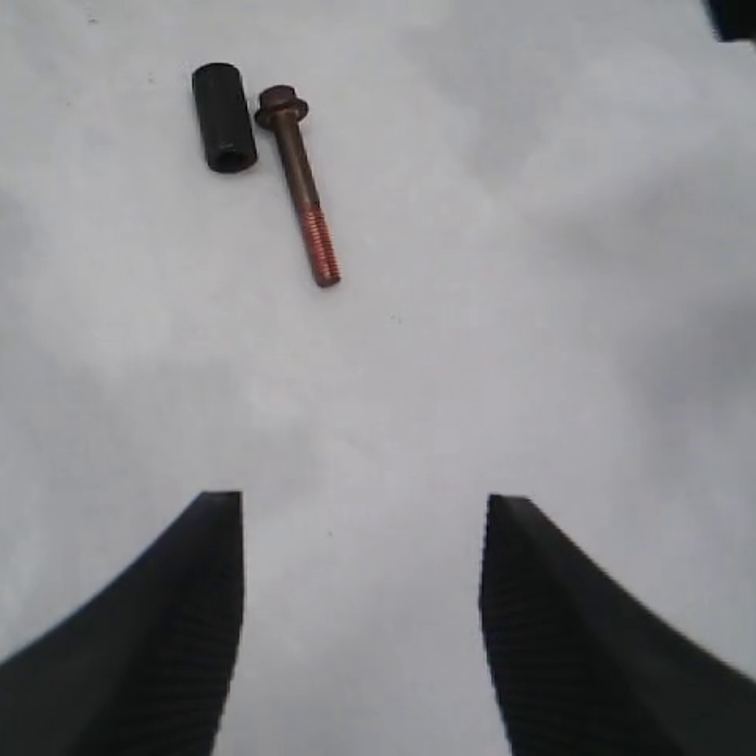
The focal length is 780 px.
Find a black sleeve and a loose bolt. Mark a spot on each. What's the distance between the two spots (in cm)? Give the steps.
Black sleeve: at (226, 115), depth ≈ 27.5 cm
Loose bolt: at (300, 188), depth ≈ 28.7 cm
Gap across the image ≈ 3.4 cm
Depth gap = 28.7 − 27.5 = 1.2 cm
Total distance = √(gap across the image² + depth gap²) = √(3.4² + 1.2²) = 3.6 cm
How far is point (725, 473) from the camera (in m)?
0.350
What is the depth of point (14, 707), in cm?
6.4
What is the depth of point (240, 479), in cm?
24.8
